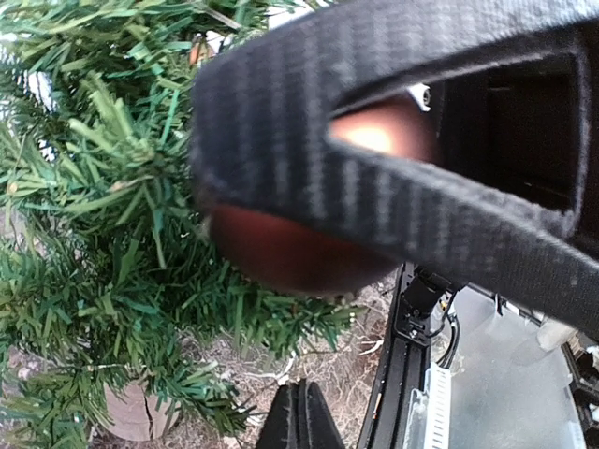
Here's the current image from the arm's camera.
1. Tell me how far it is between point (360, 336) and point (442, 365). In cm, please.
About 15cm.
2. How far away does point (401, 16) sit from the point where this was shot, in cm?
About 3cm.
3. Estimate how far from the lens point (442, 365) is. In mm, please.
About 443mm.
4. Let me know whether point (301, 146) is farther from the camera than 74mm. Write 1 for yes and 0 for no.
0
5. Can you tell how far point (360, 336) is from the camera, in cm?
About 45cm.
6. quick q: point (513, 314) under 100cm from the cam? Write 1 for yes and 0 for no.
1
